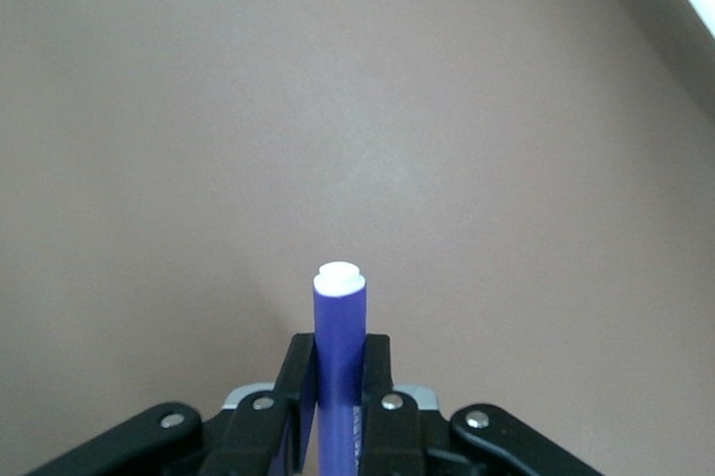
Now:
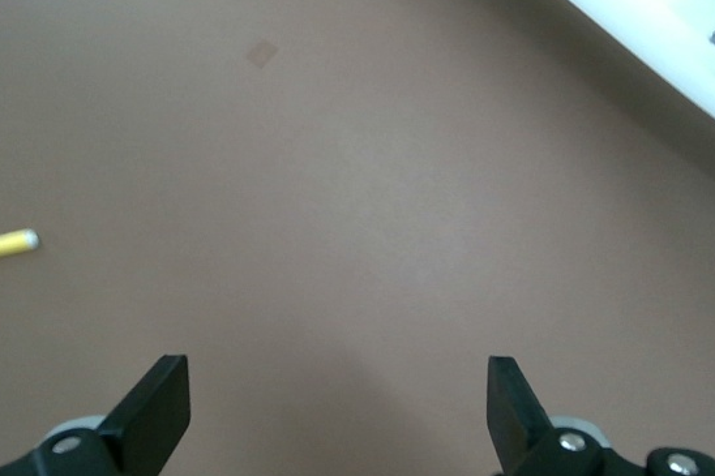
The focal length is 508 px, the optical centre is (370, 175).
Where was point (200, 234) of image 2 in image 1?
[143, 69]
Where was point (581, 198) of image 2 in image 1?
[590, 131]
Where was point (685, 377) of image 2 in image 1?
[649, 339]
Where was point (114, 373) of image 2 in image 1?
[0, 213]
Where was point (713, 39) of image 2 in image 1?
out of view
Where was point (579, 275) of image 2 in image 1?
[570, 213]
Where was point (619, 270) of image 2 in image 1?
[611, 216]
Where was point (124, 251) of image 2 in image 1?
[40, 67]
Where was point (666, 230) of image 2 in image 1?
[668, 185]
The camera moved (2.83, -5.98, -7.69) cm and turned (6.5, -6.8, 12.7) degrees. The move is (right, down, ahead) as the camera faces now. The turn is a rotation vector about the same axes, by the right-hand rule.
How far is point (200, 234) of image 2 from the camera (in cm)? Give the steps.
Same point in image 1: (143, 69)
Lens distortion: small
Corrected for the turn = (143, 69) rotated by (-6.5, 6.8, -12.7) degrees = (203, 174)
Parallax in y = 174 − 234 = -60 px
Pixels from centre = 174 − 175 = -1 px
Depth = (focal length × move down − pixels from centre × move ahead) / parallax = (508 × (-5.98) − (-1) × (-7.69)) / (-60) = (-3037.84 − 7.69) / (-60) = -3045.53 / (-60) = 50.8 cm
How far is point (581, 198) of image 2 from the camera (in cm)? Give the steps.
Same point in image 1: (590, 131)
Lens distortion: small
Corrected for the turn = (590, 131) rotated by (-6.5, 6.8, -12.7) degrees = (653, 131)
Parallax in x = 653 − 581 = 72 px
Pixels from centre = 653 − 370 = 283 px
Depth = (focal length × move right − pixels from centre × move ahead) / parallax = (508 × 2.83 − 283 × (-7.69)) / 72 = (1437.64 − (-2176.27)) / 72 = 3613.91 / 72 = 50.2 cm
